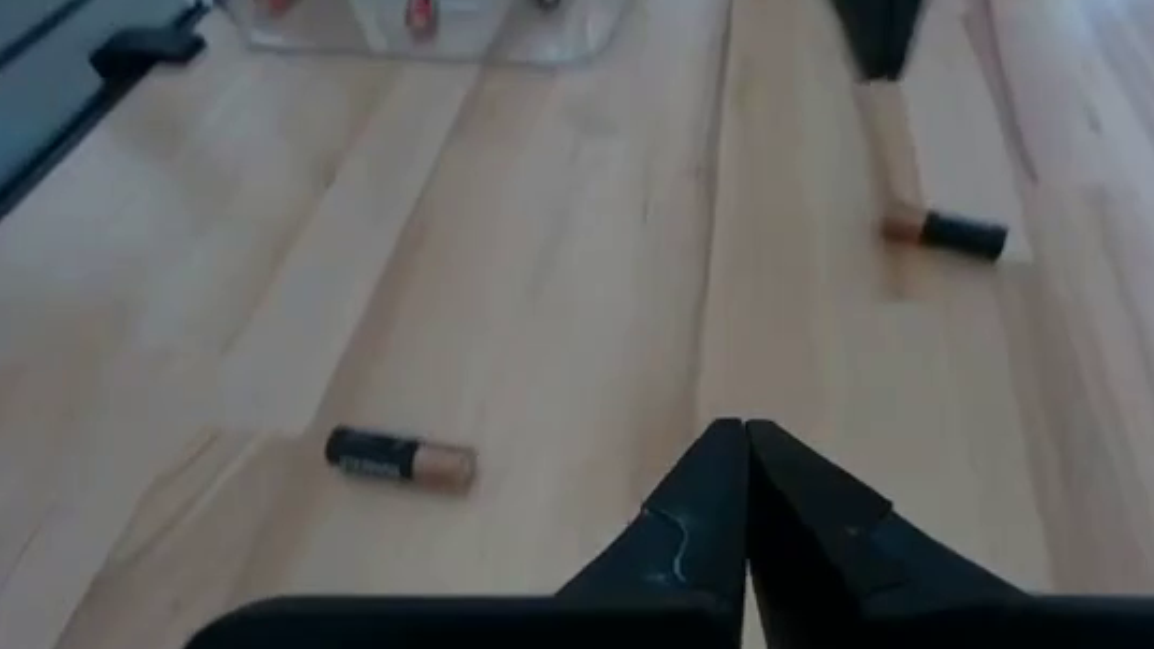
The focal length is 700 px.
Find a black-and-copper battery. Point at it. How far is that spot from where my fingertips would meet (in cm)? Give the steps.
Where the fingertips would meet: at (737, 450), depth ~ 10.9 cm
Black-and-copper battery: at (409, 458), depth ~ 22.7 cm
Forward = object depth - fingertip depth = 22.7 - 10.9 = 11.8 cm
Right of the fingertips ~ -9.5 cm
Down from the fingertips ~ 2.3 cm
Total distance = sqrt(forward**2 + right**2 + down**2) = sqrt(11.8**2 + (-9.5)**2 + 2.3**2) = 15.3 cm
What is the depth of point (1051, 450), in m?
0.233
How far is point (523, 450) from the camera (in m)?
0.242
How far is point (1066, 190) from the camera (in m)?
0.313
